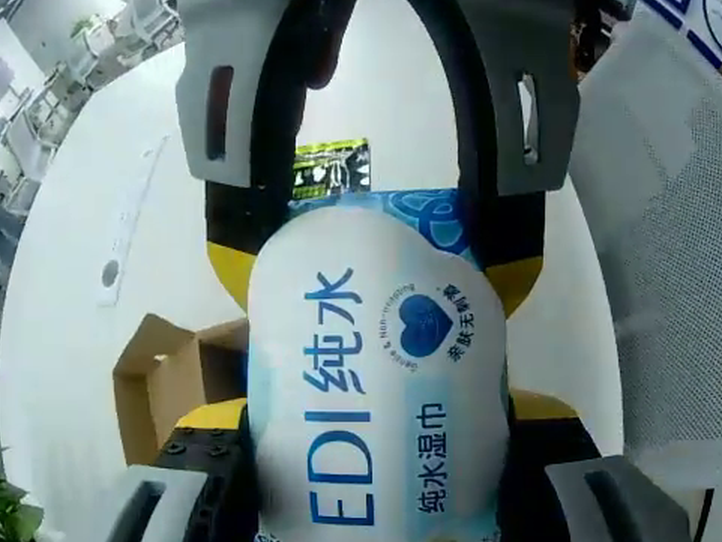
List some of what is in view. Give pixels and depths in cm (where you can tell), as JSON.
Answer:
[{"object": "open brown cardboard shoe box", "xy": [167, 362], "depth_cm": 22.7}, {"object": "white mesh chair", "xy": [692, 287]}, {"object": "white table", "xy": [68, 317]}]

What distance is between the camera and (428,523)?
0.064 metres

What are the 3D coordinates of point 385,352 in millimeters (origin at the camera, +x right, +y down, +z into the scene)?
(6, 21, 82)

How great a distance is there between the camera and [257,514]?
6.7cm

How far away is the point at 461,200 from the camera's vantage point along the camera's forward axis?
97 mm

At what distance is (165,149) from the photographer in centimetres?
41.4

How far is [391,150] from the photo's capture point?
335 millimetres

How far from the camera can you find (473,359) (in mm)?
82

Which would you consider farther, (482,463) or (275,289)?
(275,289)

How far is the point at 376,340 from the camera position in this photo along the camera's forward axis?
8.4cm

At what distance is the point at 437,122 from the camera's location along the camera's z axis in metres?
0.342

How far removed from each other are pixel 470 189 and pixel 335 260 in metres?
0.044

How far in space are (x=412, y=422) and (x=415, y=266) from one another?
1.71 inches

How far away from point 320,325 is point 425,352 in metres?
0.030

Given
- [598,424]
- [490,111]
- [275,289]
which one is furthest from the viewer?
[598,424]

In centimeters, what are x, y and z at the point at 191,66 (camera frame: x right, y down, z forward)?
(-4.6, -5.4, 6.3)

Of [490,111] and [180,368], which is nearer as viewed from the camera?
[490,111]

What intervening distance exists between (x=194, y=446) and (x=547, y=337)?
0.272m
